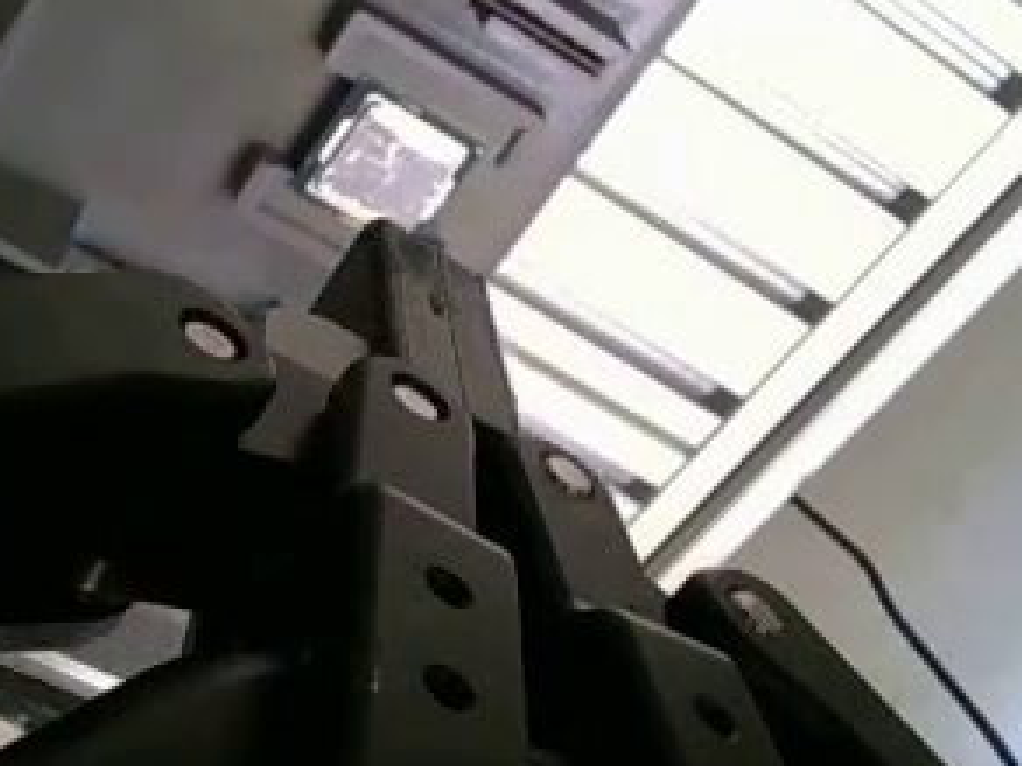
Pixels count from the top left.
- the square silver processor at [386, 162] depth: 35 cm.
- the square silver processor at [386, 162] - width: 4 cm.
